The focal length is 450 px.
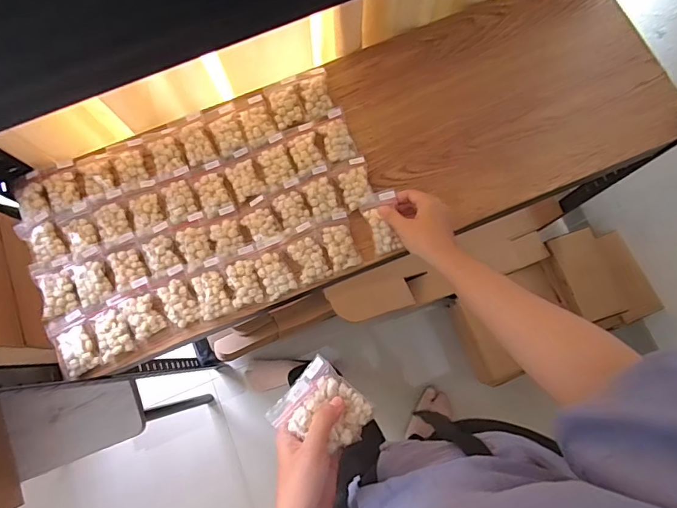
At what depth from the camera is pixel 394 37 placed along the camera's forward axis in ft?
2.151

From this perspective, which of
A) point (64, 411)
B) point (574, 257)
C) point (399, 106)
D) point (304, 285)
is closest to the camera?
point (304, 285)

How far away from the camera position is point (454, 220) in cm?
61.1

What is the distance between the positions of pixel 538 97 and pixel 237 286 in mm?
490

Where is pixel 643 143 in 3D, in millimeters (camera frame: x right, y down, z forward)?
(414, -151, 617)

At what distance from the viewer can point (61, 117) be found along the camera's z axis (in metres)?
0.629

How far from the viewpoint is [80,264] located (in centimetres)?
58.0

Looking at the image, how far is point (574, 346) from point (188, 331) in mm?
432

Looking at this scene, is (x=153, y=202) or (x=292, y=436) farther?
(x=153, y=202)

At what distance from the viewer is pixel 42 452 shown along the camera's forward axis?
31.19 inches

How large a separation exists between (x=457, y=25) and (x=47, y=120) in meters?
0.598

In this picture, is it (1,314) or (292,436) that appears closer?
(292,436)

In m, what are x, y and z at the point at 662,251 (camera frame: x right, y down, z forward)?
(0.714, -0.005, 1.003)

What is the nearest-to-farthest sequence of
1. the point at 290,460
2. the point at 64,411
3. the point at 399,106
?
the point at 290,460
the point at 399,106
the point at 64,411

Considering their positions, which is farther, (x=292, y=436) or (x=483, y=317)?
(x=483, y=317)

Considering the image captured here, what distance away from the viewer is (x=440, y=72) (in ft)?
2.101

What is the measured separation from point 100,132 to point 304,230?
38.1 centimetres

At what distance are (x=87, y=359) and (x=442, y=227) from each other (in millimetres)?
456

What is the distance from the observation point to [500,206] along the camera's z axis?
597mm

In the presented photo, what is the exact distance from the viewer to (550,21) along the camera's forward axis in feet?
2.143

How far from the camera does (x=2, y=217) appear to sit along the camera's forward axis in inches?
25.68

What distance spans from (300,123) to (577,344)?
435mm

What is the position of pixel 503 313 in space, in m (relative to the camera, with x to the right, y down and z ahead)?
(0.152, 0.055, 0.416)
